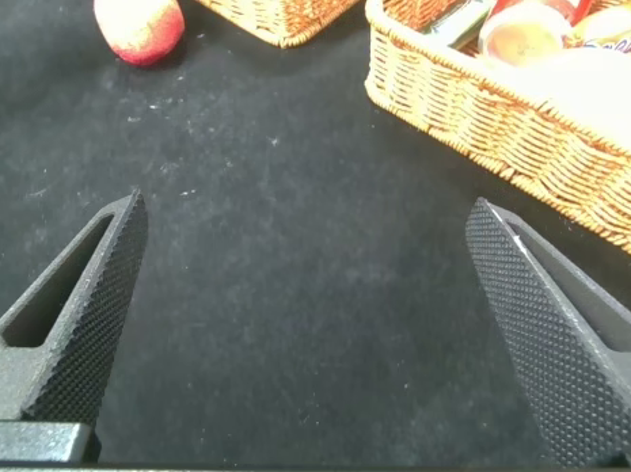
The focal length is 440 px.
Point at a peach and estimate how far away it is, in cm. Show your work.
Pixel: (139, 21)
Edge pixels: (98, 24), (185, 24)
Size in pixels = 185 − 98 = 87 px
Physical size ≈ 7.1 cm
Distance = focal length × physical size / size in pixels = 440 × 7.1 / 87 = 35.9 cm
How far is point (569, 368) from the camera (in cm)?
8.2
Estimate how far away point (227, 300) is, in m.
0.269
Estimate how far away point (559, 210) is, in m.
0.260
